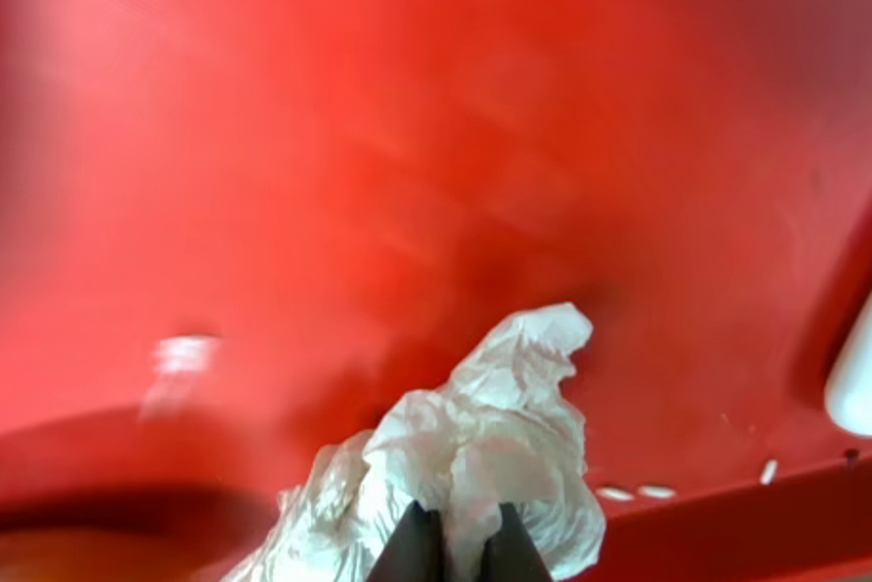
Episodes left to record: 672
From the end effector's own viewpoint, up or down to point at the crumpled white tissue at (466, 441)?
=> up
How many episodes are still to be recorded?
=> There are 672 episodes left to record.
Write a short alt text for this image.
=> A gripper's dark fingers at a crumpled white tissue over a shiny red surface with a few small white grains.
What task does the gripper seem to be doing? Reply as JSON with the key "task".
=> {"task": "picking up or wiping with a crumpled tissue on a red surface"}
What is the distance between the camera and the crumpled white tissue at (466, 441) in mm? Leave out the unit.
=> 92
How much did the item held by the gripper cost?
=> Can't tell from the photo.
